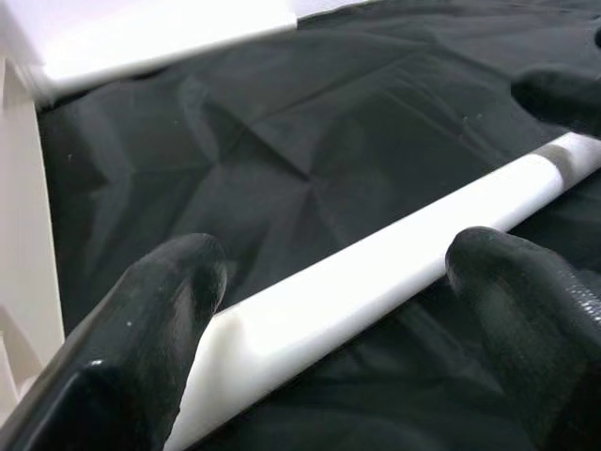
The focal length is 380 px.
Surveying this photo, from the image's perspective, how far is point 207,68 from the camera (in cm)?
38.9

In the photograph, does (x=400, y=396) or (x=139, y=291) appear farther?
(x=400, y=396)

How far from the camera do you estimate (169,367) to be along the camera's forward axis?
0.068 metres

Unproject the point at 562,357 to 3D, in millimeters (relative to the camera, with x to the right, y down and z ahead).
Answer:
(42, 22, 62)

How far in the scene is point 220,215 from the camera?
23.8cm

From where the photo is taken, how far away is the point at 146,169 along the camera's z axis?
0.268 metres

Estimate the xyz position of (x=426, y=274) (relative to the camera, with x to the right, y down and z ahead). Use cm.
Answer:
(5.3, 2.2, 16.4)

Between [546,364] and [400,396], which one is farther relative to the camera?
[400,396]

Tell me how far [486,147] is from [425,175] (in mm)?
56

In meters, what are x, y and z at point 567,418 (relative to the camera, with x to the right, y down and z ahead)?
(0.043, 0.031, 0.061)

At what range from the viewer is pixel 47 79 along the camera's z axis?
360 mm

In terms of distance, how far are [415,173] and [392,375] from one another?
140 mm

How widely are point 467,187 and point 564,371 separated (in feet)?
0.480

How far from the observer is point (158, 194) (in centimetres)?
25.2

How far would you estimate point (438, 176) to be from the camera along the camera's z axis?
0.252 metres

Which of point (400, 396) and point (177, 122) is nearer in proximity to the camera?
point (400, 396)

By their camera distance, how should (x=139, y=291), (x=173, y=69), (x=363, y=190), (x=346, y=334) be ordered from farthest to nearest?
(x=173, y=69) > (x=363, y=190) > (x=346, y=334) > (x=139, y=291)

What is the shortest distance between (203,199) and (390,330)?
14.5 cm

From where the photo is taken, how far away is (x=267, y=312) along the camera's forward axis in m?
0.140

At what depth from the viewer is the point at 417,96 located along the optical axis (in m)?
0.321

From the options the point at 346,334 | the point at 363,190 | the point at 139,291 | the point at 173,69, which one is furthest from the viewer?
the point at 173,69

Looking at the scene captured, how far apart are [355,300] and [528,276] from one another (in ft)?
0.272
